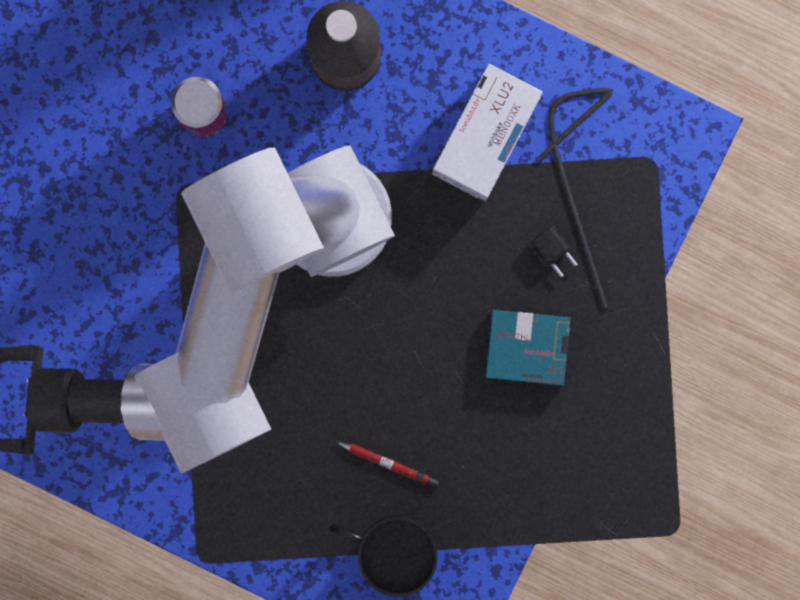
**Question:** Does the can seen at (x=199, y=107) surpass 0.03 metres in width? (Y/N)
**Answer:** Y

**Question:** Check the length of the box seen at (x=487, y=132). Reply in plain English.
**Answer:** 0.13 metres, roughly.

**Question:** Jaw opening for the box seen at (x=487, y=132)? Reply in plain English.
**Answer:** That'd be about 0.06 metres.

